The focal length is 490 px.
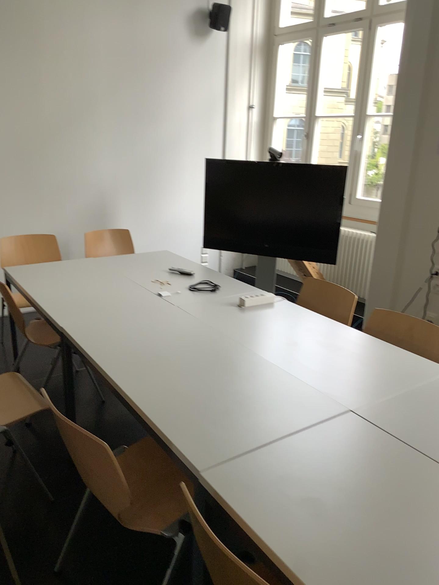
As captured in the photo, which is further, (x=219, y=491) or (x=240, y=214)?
(x=240, y=214)

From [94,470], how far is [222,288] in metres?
1.58

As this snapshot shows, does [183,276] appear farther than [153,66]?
No

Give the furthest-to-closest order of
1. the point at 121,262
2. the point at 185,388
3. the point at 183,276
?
the point at 121,262 → the point at 183,276 → the point at 185,388

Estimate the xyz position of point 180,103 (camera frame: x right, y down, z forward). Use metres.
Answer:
(-0.37, -1.80, 4.79)

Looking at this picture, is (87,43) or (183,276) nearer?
(183,276)

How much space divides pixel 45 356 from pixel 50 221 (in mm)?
1618

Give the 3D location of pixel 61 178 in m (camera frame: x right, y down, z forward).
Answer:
(-1.39, -0.96, 4.32)

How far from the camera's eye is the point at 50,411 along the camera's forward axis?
6.35 feet

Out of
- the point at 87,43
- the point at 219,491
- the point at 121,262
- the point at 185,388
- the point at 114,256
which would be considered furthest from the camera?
the point at 87,43

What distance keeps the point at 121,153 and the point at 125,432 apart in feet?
9.32

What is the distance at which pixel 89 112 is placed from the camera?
4.32 m

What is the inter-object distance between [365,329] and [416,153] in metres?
1.71

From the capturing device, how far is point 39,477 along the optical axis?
2.24 metres

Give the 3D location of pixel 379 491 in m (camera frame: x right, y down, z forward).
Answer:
(0.41, 0.53, 1.25)

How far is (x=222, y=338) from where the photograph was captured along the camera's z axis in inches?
85.4

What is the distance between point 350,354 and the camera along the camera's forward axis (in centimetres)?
207

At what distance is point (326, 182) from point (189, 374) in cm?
282

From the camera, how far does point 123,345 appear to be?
2.05 m

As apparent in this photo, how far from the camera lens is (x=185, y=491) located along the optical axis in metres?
1.29

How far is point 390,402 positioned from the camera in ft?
5.50

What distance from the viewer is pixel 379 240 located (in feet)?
12.1

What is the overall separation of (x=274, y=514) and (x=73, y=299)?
5.71ft
